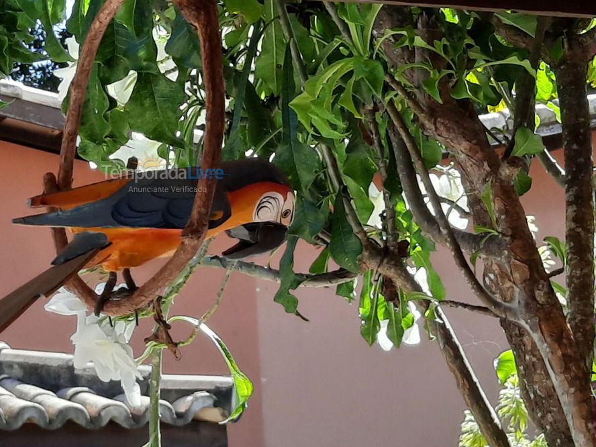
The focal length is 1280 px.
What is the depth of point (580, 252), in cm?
208.3
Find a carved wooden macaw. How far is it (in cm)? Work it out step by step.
Position in the image: (166, 212)
Opposite edges: (16, 223), (292, 199)
Size in pixels = √((292 − 16)² + (223 − 199)²) = 277 px
Real size ≈ 37.8 cm
Depth = focal length × real size ÷ size in pixels = 1280 × 37.8 ÷ 277 = 174.7 cm
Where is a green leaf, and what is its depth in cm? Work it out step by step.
Position in the image: (291, 144)
Opposite edges: (284, 55), (301, 196)
Size in pixels = √((301 − 284)² + (196 − 55)²) = 142 px
Real size ≈ 22.6 cm
Depth = focal length × real size ÷ size in pixels = 1280 × 22.6 ÷ 142 = 203.7 cm
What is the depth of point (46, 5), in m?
2.25
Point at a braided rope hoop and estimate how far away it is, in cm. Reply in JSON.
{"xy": [212, 137], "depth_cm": 164.0}
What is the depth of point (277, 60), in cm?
219.7
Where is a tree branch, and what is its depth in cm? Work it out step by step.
Position in the image: (443, 221)
Opposite edges: (386, 103), (501, 316)
Size in pixels = √((501 − 386)² + (316 − 103)²) = 242 px
Real size ≈ 39.0 cm
Depth = focal length × real size ÷ size in pixels = 1280 × 39.0 ÷ 242 = 206.3 cm
